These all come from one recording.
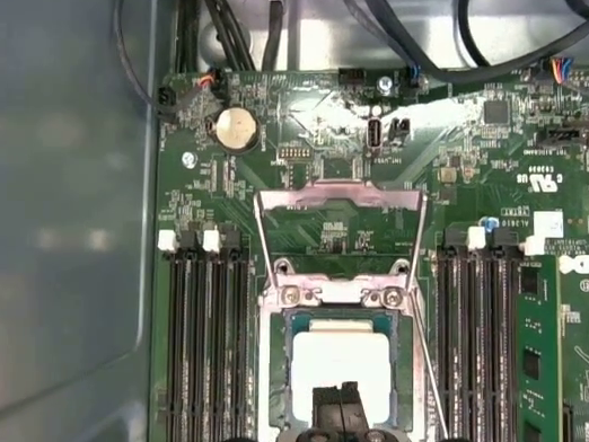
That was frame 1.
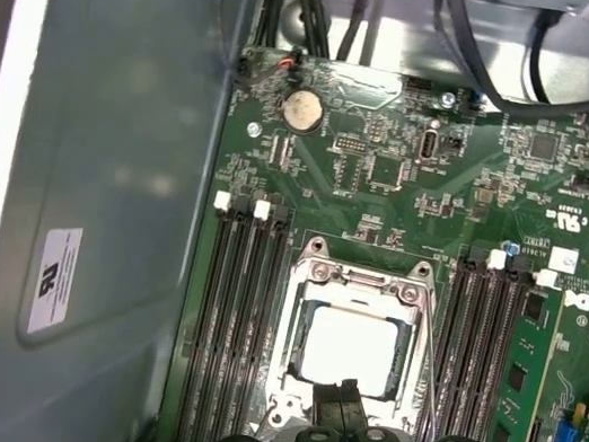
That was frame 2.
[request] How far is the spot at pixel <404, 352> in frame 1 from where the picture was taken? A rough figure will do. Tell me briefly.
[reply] Roughly 20 cm.
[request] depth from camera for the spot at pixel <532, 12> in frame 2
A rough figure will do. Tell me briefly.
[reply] Around 23 cm.
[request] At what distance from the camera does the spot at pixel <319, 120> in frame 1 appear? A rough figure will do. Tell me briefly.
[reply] Maybe 21 cm.
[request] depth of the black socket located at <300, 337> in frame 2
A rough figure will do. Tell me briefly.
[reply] Approximately 23 cm.
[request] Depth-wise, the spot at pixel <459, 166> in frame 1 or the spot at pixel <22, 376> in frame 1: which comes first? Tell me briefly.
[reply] The spot at pixel <22, 376> in frame 1, it seems.
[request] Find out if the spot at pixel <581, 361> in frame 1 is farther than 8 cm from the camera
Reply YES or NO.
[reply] YES.
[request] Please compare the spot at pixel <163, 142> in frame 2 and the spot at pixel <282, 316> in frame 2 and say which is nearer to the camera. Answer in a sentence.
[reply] The spot at pixel <163, 142> in frame 2 is closest.
